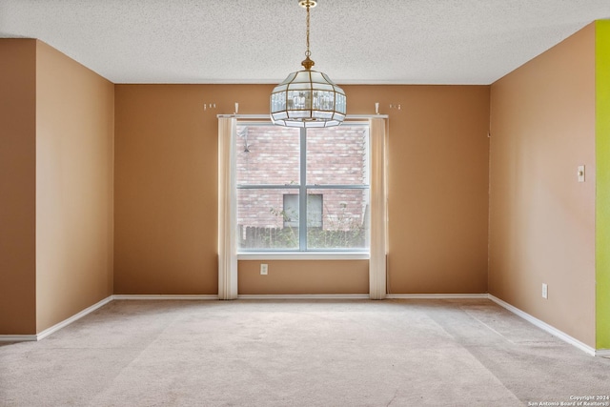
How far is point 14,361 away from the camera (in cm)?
351

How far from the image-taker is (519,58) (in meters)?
4.64

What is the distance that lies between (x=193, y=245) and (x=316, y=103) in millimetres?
3268

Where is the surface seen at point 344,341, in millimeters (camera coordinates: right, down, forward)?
(328, 1145, 4012)

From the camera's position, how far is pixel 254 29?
3.81 m

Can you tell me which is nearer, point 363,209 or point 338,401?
point 338,401

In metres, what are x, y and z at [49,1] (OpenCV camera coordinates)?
(-1.71, -1.35, 3.24)

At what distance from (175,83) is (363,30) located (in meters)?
2.66

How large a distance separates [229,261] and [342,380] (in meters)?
2.72

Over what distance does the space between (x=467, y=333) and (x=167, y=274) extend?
3371 mm

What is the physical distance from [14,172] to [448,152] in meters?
4.44

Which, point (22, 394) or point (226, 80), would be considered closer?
point (22, 394)

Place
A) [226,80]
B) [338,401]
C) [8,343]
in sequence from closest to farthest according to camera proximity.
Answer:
[338,401] → [8,343] → [226,80]

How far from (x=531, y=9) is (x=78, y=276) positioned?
4.60 metres

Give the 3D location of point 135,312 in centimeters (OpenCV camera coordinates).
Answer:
(-176, 113, 504)

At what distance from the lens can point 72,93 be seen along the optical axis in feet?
15.3

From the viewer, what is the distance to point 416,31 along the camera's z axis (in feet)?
12.8

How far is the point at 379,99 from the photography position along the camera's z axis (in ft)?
18.7

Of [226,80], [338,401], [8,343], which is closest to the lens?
[338,401]

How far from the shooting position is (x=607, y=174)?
142 inches

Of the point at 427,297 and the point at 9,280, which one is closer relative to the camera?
the point at 9,280

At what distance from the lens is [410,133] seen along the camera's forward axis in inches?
225

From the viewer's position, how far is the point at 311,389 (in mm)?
3016
